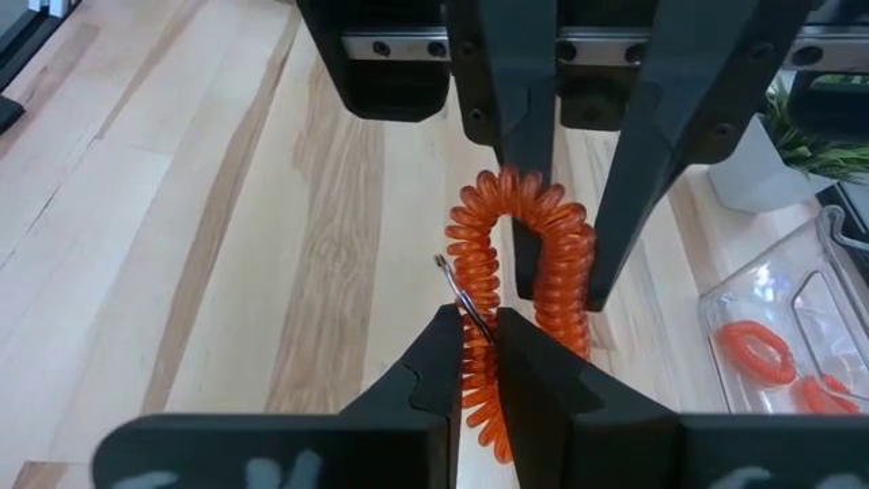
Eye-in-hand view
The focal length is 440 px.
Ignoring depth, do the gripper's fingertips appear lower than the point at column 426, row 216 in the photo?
yes
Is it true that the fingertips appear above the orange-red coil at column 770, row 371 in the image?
yes
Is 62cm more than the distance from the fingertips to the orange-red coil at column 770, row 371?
yes
